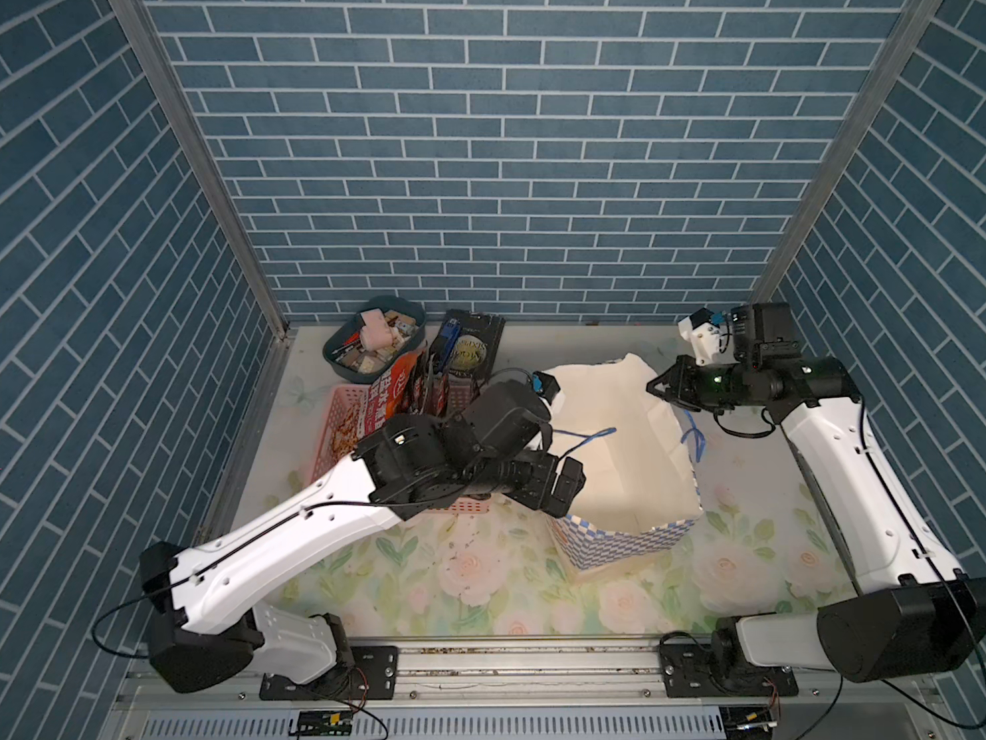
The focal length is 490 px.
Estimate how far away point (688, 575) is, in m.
0.855
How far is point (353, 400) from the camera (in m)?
1.030
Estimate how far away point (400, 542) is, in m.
0.887
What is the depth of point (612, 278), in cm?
117.6
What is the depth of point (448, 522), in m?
0.909
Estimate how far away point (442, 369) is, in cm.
111.9
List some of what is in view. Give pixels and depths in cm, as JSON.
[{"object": "dark teal plastic bin", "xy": [349, 352], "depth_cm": 114.3}]
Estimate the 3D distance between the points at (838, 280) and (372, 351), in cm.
97.4
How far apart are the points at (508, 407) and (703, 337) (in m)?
0.408
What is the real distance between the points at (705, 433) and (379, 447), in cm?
43.6
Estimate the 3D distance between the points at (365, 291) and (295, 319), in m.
0.217
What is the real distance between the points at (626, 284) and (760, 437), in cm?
64.2
